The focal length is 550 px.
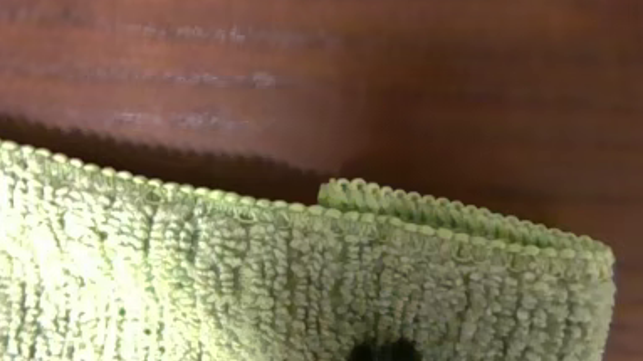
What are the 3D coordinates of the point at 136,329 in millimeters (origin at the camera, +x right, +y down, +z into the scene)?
(-33, 27, 101)

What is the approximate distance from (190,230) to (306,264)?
0.067ft

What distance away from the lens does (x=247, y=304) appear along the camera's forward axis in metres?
0.097

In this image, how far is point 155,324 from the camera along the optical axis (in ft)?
0.328

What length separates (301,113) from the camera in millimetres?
94

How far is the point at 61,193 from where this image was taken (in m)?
0.098

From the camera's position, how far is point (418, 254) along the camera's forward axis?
0.090 meters

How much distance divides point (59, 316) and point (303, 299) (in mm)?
45

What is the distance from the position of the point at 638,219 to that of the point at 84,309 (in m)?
0.100

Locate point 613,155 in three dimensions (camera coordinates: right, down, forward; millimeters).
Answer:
(51, -4, 90)

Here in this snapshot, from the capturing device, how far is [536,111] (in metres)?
0.090

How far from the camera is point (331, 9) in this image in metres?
0.092

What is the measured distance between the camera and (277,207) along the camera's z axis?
9.3 centimetres

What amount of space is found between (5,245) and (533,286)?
0.092 m

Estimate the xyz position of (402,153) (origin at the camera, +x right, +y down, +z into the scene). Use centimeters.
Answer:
(1.4, -0.5, 9.3)

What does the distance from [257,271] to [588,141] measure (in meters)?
0.061

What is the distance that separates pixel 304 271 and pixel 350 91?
3.2cm

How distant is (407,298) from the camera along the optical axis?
9.2 centimetres
